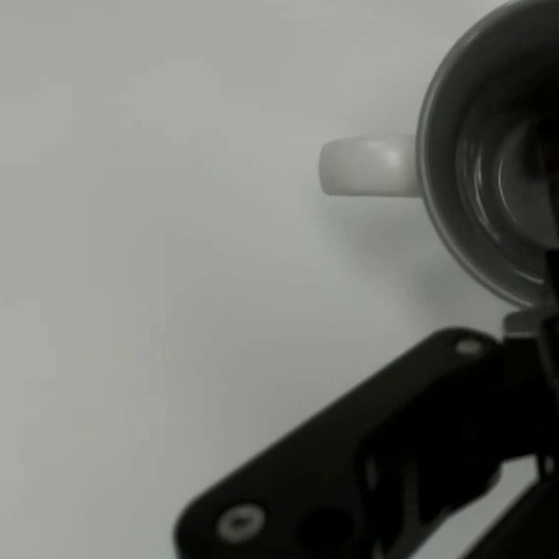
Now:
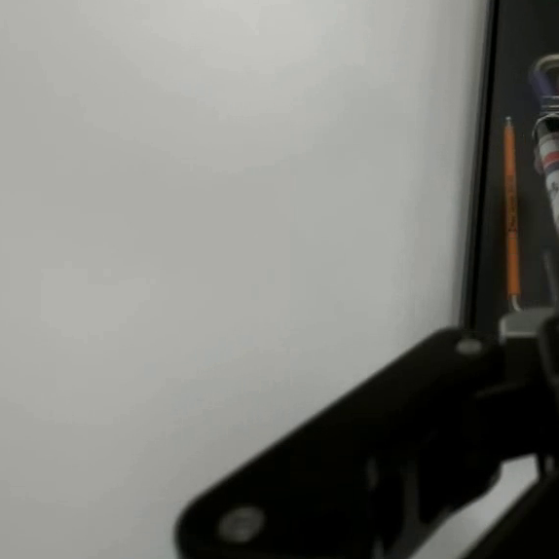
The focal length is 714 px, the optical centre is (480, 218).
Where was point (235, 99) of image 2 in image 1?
out of view
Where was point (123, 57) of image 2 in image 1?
out of view
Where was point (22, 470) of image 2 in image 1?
out of view
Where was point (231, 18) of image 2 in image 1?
out of view
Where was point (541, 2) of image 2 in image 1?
out of view
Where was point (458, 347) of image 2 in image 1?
on the gripper
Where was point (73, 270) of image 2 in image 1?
out of view
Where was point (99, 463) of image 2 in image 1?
out of view
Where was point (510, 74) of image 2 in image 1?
out of view
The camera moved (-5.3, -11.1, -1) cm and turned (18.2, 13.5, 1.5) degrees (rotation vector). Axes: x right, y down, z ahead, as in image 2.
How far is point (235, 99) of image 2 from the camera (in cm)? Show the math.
In image 1: out of view, so can't triangulate
Depth ≈ 36.4 cm
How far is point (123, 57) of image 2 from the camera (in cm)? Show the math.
In image 1: out of view, so can't triangulate
Depth ≈ 36.1 cm
